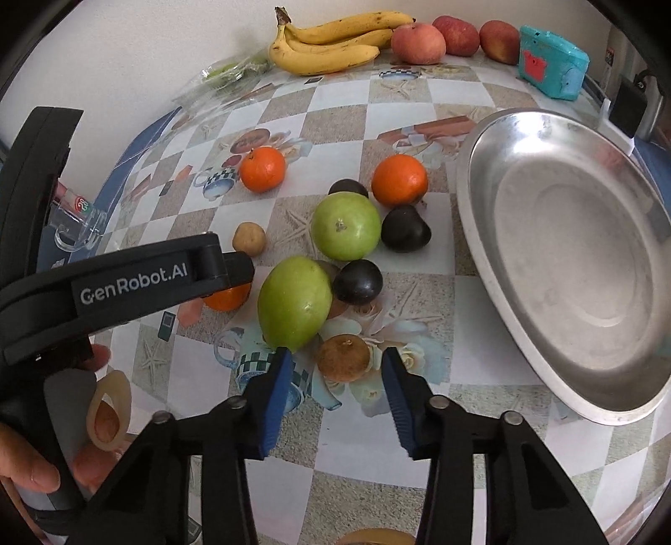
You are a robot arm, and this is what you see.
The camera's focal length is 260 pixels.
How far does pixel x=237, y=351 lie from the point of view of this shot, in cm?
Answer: 15.9 cm.
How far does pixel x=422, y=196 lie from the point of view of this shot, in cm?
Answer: 14.3 cm.
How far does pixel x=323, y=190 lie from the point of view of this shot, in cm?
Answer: 18.6 cm.
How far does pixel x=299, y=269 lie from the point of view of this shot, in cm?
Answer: 13.0 cm.
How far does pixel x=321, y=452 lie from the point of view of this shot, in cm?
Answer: 12.4 cm.
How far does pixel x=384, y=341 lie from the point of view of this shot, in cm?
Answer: 13.7 cm.
